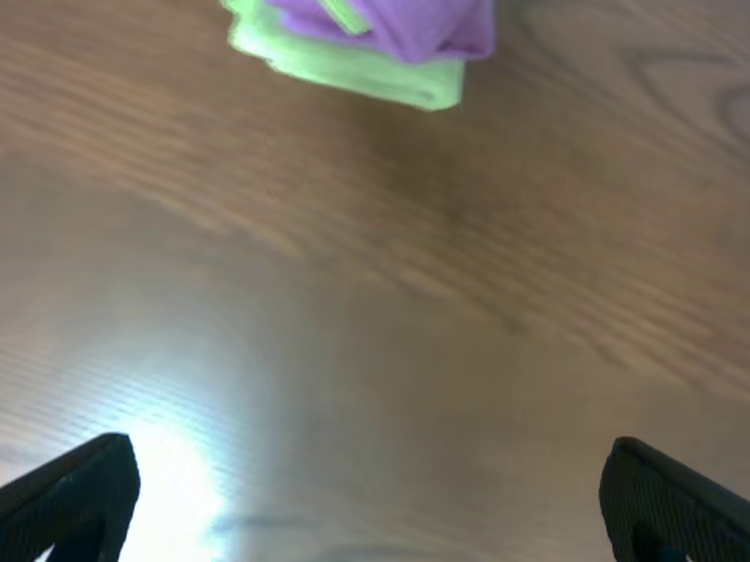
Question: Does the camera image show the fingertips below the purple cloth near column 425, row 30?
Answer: Yes.

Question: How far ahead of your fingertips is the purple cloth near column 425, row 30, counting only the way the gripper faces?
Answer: Still 27.1 cm.

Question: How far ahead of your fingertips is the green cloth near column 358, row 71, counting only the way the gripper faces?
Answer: Still 31.1 cm.

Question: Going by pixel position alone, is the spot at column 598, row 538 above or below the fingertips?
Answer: The spot at column 598, row 538 appears below the fingertips in the photo.

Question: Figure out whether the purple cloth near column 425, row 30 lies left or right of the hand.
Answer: For the purple cloth near column 425, row 30, it's right.

